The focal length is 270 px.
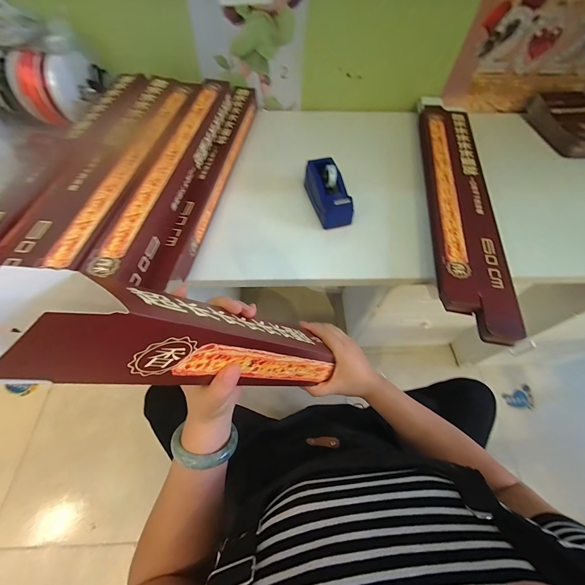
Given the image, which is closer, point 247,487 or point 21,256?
point 21,256

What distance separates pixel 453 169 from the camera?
24.38 inches

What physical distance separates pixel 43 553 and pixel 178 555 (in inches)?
42.50

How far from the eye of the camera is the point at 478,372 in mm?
1255

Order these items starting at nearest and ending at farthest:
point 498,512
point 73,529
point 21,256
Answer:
point 498,512, point 21,256, point 73,529

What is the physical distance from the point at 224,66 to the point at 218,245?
54.6cm

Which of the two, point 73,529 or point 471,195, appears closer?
point 471,195

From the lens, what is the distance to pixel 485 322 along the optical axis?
44.1 centimetres

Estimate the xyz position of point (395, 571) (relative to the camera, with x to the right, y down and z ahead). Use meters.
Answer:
(0.071, 0.193, 0.189)

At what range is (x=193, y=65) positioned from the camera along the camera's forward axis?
71.5cm

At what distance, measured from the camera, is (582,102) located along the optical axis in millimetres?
740

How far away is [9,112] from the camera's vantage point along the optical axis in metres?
0.670

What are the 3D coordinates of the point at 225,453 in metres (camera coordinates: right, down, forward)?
(-0.073, 0.174, 0.296)

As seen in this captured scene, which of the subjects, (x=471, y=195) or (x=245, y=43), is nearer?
(x=471, y=195)

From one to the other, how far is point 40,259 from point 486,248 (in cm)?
71.8

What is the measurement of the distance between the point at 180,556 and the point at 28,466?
1.264 metres

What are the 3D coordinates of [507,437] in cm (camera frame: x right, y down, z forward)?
(93.2, 63.1, 118.8)

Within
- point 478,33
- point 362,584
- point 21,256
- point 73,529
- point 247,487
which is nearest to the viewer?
point 362,584

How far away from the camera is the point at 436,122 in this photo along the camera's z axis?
713 mm

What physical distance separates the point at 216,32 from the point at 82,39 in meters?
0.316

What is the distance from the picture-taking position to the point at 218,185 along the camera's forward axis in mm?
588

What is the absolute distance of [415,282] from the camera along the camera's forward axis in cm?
54.5

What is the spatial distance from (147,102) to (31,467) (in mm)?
1369
